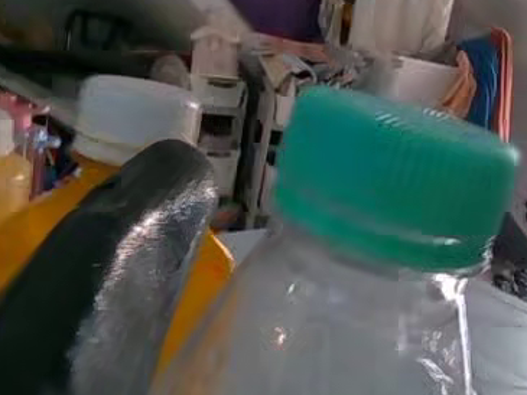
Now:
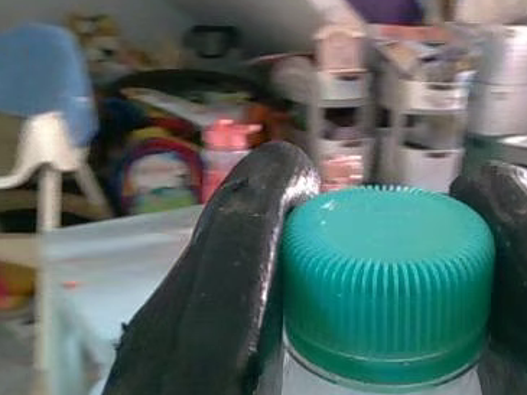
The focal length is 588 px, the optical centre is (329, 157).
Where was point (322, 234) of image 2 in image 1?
moved
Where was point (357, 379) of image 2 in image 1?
moved
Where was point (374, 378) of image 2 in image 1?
moved
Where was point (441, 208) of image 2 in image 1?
moved
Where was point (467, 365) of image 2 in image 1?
on the gripper
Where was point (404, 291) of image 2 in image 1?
moved
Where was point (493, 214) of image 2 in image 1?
on the gripper
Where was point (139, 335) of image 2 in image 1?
on the gripper
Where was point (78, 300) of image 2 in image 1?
out of view
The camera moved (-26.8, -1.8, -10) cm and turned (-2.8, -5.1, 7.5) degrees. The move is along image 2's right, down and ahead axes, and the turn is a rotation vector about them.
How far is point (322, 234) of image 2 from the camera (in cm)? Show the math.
Match in image 1: it moved, so can't triangulate
Depth by eye ~ 7.9 cm
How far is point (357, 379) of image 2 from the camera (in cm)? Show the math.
Match in image 1: it moved, so can't triangulate
Depth by eye ~ 7.5 cm
